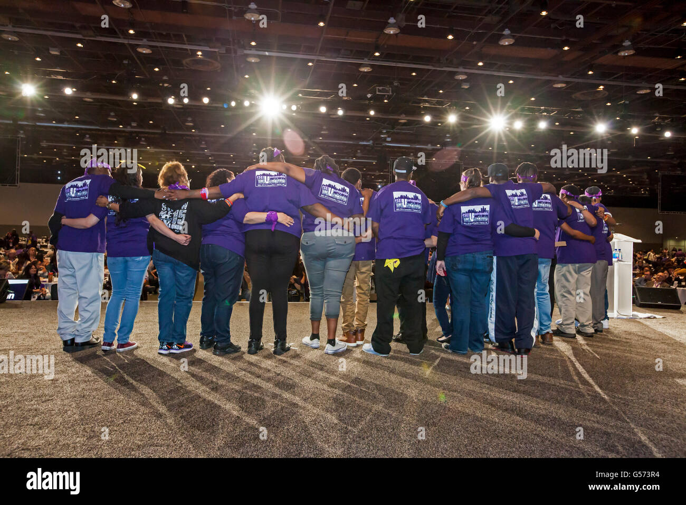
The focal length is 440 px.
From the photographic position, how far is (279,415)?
84.5 inches

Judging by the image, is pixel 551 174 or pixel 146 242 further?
pixel 551 174

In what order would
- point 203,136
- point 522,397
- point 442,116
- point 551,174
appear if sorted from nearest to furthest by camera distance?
point 522,397 < point 442,116 < point 203,136 < point 551,174

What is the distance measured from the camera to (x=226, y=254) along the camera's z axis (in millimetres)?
3510

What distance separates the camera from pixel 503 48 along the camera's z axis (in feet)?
30.8

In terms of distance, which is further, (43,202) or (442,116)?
(43,202)

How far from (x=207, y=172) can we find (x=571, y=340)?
21.9 metres

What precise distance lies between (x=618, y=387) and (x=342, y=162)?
18.9 meters

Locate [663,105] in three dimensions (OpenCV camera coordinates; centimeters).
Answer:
(915, -419, 1249)

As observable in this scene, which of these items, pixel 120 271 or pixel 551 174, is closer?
pixel 120 271

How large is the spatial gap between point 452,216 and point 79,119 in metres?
15.3

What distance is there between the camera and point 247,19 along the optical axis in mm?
8195

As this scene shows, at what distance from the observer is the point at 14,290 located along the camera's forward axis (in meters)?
7.37

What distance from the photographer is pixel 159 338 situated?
347 cm

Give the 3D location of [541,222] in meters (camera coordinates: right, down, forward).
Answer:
(1.91, -0.29, 4.21)

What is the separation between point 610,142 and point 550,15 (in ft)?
32.5

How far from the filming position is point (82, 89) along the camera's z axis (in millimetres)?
11914

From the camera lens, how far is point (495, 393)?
2.59 meters

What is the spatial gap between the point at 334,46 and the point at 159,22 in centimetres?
348

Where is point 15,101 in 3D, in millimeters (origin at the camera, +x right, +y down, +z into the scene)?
(-9722, -4473, 12977)

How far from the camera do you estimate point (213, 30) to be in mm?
8648

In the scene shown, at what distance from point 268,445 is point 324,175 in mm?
2271

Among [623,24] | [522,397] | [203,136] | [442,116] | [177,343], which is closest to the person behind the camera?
[522,397]
